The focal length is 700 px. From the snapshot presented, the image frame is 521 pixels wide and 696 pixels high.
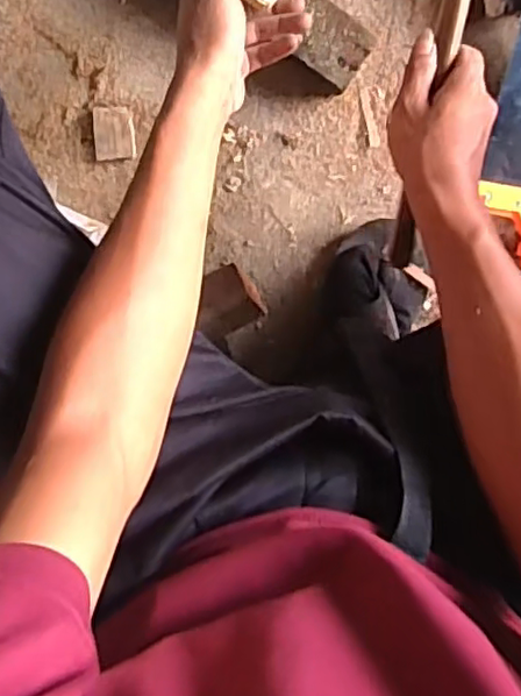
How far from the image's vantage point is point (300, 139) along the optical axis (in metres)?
0.70

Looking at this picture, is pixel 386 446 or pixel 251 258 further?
pixel 251 258

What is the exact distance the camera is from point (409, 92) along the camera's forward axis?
51.2 centimetres

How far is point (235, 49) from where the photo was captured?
481 mm

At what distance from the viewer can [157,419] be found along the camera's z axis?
0.42 meters

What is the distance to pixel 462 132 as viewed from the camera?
1.663ft

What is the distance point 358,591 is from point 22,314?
9.90 inches

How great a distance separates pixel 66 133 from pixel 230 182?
0.18 m

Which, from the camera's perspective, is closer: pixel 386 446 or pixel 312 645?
pixel 312 645

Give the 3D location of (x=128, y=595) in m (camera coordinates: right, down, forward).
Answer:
(-0.079, 0.144, 0.434)

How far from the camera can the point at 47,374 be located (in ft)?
1.32

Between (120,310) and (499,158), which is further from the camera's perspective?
(499,158)

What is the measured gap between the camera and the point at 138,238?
425mm

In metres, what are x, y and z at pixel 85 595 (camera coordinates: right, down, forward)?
(-0.077, 0.106, 0.318)

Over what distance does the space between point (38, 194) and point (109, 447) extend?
0.19 meters

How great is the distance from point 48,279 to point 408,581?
0.27 m

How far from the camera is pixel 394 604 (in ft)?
1.19

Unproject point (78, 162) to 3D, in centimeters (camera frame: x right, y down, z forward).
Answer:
(-18.7, -19.1, 69.1)

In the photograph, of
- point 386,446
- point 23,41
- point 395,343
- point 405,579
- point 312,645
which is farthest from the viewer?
point 23,41

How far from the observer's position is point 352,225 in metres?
0.72

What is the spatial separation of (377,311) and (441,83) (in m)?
0.24

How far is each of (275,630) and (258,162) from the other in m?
0.47

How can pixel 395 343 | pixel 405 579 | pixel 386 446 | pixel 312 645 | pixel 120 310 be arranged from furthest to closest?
pixel 395 343 → pixel 386 446 → pixel 120 310 → pixel 405 579 → pixel 312 645
